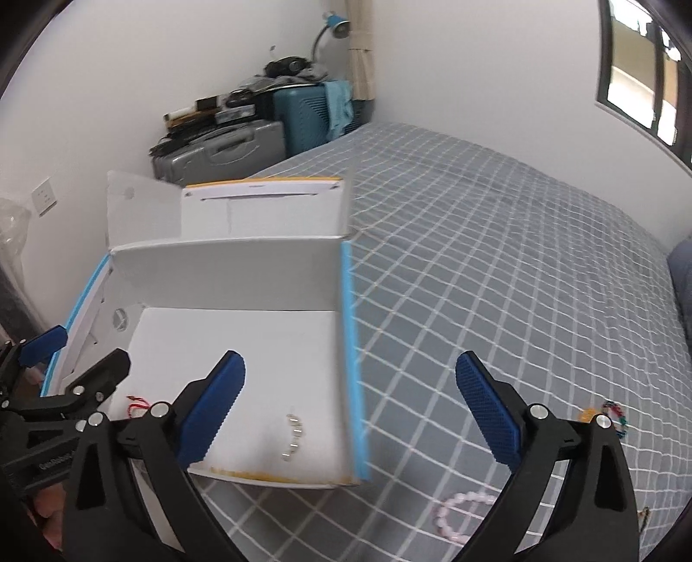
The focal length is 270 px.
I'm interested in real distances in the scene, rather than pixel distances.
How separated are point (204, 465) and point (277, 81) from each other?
3.660 ft

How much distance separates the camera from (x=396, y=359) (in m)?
0.310

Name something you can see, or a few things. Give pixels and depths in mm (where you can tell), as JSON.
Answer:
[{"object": "grey checked bedspread", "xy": [497, 259], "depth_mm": 483}, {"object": "multicoloured bead bracelet", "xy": [619, 412]}, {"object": "pink bead bracelet", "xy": [462, 515]}]

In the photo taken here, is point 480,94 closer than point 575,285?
No

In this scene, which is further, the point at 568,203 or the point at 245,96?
the point at 245,96

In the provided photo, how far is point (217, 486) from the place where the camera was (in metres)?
0.187

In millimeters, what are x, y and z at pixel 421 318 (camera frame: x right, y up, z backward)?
(94, -50, -359)

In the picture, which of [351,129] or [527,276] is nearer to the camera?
[527,276]

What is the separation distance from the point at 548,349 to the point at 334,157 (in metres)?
0.822

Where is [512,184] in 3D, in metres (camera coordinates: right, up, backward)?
(0.534, 0.327, -0.735)

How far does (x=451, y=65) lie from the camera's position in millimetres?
763

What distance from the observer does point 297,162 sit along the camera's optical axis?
2.640 feet

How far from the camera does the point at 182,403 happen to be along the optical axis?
0.068 m

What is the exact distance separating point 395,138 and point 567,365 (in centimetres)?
97.4

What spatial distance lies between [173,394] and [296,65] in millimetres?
1119

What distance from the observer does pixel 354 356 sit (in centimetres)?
18.5

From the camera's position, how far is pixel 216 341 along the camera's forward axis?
31.1 cm

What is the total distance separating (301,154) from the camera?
85.6cm
